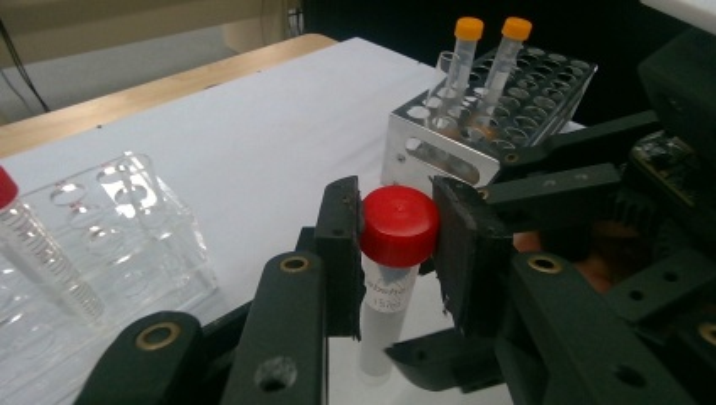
- the surface at (88, 66) or the red cap at (401, 225) nearer camera: the red cap at (401, 225)
- the surface at (110, 216)–the red cap at (401, 225) distance: 17.4 centimetres
- the surface at (679, 340) distance to camera: 6.5 centimetres
- the surface at (379, 220) distance from lens: 9.9 centimetres
- the surface at (703, 243) to the surface at (88, 66) dist: 245.0 centimetres
- depth reading for the surface at (95, 39): 126.8 centimetres
